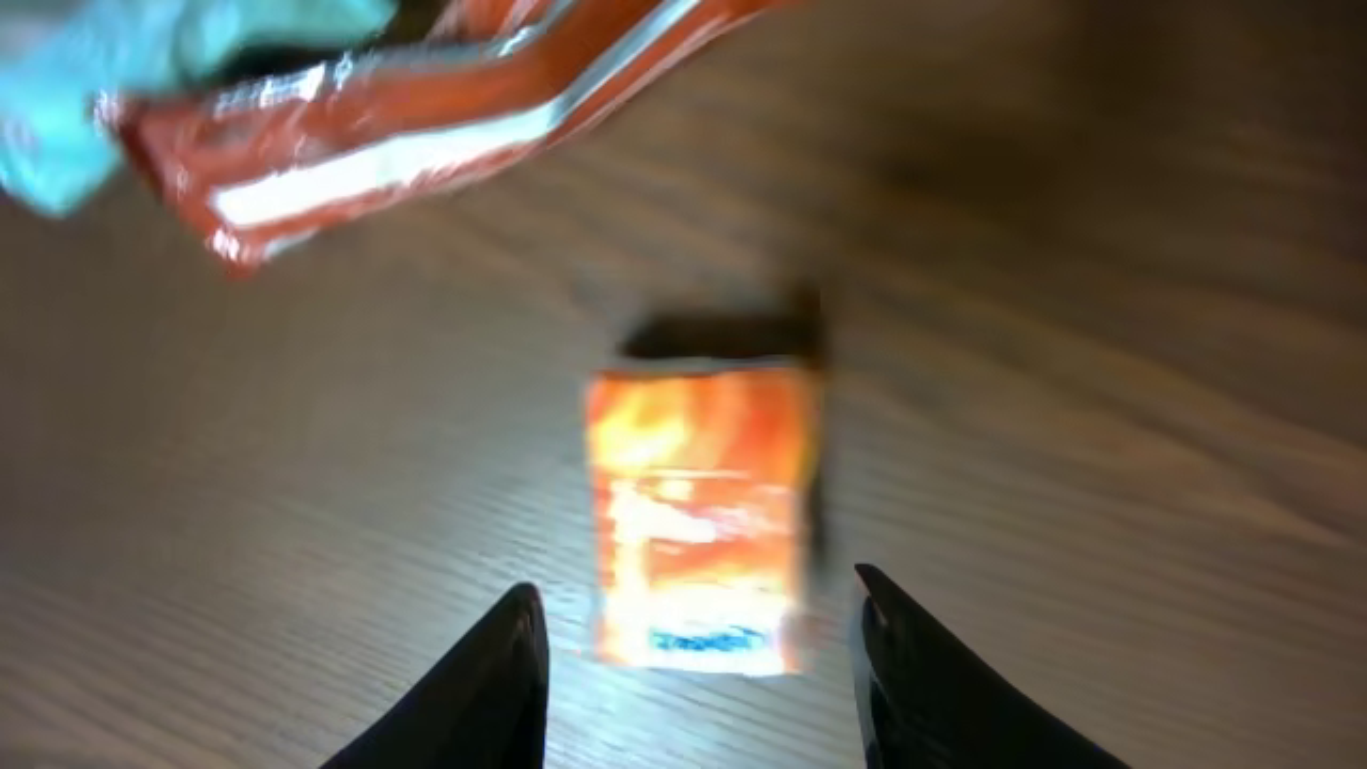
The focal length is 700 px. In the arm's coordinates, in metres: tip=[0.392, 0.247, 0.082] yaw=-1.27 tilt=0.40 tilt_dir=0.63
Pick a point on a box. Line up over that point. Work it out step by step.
Box: pixel (705, 513)
Going straight down, the gripper lands at: (712, 531)
Offset right in the picture ≈ -0.001 m
Offset up in the picture ≈ 0.003 m
Picture right, in the arm's axes = (cos(yaw), sin(yaw)) = (cos(-1.27), sin(-1.27)) = (0.296, -0.955)
Picture up, in the arm's axes = (-sin(yaw), cos(yaw)) = (0.955, 0.296)
Move = offset right × picture right + offset up × picture up = -0.001 × (0.296, -0.955) + 0.003 × (0.955, 0.296) = (0.003, 0.002) m
New position = tip + move = (0.392, 0.247) + (0.003, 0.002) = (0.395, 0.249) m
Length of the move = √(0.003² + 0.002²) = 0.004 m
Lined up before the move (within 0.02 m)? 0.004 < 0.02, so yes
